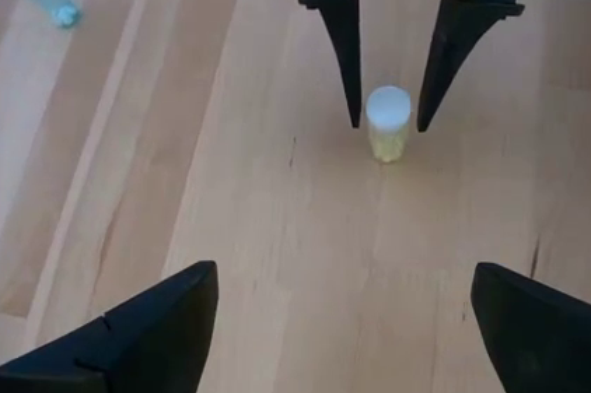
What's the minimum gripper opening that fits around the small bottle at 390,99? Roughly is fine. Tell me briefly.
Something like 2 cm.

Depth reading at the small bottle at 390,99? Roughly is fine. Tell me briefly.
25 cm.

